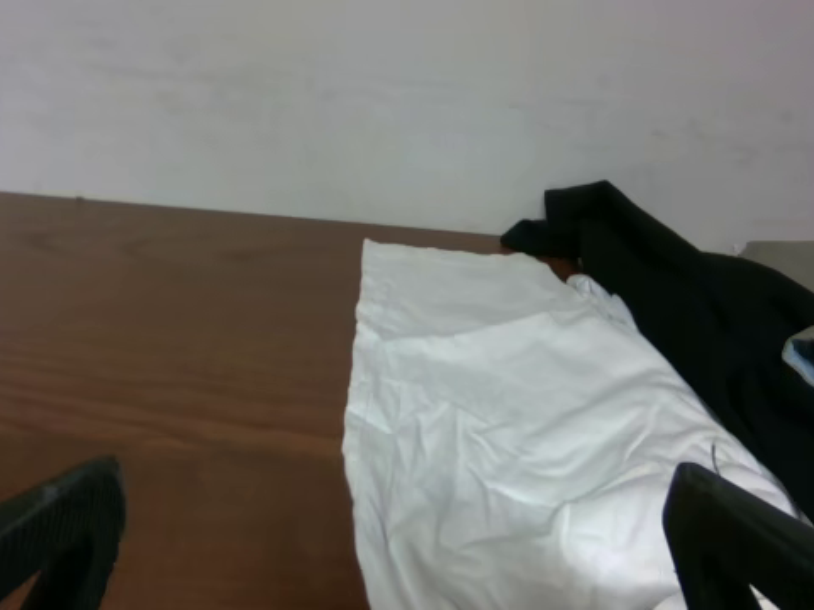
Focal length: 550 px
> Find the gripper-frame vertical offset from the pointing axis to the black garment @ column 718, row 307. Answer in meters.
down: 0.106 m
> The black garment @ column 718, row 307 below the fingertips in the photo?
no
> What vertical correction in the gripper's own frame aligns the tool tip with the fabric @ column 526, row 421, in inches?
down: 5.7 in
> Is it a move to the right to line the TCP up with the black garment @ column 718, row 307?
yes
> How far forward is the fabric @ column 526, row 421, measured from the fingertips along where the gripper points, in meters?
0.219 m
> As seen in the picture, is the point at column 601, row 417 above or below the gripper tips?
above
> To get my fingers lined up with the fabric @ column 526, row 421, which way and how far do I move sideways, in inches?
right: 3.3 in
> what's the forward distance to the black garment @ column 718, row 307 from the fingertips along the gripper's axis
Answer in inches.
12.2 in
